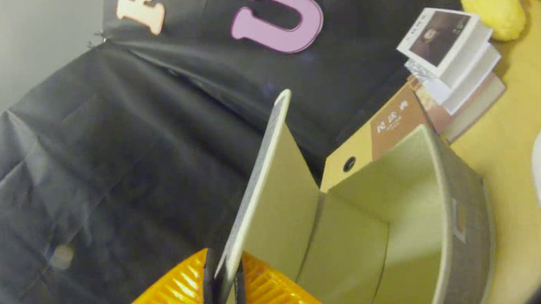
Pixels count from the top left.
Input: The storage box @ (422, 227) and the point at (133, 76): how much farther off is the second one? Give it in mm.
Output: 675 millimeters.
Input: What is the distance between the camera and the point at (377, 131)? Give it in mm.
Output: 655 millimeters or so.
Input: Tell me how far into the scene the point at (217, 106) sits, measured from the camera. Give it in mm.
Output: Depth: 1098 millimeters.
